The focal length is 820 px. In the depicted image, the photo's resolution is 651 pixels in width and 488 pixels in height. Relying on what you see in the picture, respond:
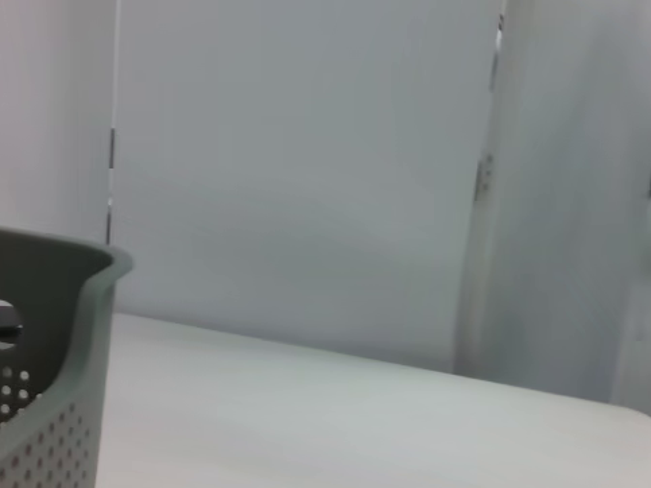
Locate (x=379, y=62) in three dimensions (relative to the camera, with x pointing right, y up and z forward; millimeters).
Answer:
(54, 183, 831)

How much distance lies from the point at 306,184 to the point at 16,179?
290 mm

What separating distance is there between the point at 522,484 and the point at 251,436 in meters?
0.211

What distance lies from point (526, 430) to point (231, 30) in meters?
0.485

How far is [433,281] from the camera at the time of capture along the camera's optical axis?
0.868 meters

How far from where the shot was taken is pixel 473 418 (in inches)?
29.33

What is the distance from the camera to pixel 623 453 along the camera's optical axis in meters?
0.713

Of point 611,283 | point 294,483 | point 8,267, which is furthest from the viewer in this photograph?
point 611,283

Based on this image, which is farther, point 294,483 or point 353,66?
point 353,66

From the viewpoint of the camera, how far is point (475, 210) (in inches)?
33.78

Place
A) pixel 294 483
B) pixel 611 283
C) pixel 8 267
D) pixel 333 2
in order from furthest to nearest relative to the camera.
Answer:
pixel 611 283 > pixel 333 2 > pixel 294 483 > pixel 8 267

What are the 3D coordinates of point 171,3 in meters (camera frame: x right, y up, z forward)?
(-0.159, 0.249, 0.846)

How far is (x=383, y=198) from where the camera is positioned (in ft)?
2.813

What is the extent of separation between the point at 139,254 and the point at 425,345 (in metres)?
0.328

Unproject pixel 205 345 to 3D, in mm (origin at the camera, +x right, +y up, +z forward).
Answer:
(-124, -106, 848)

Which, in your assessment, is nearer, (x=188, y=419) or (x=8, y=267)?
(x=8, y=267)

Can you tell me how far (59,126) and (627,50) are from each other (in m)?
0.621

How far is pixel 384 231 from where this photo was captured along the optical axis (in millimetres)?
864

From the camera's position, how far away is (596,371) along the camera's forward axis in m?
1.078

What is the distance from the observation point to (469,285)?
874 mm

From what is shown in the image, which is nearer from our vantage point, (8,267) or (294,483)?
(8,267)

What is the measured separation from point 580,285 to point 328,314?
12.62 inches

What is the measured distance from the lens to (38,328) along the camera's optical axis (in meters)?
0.418
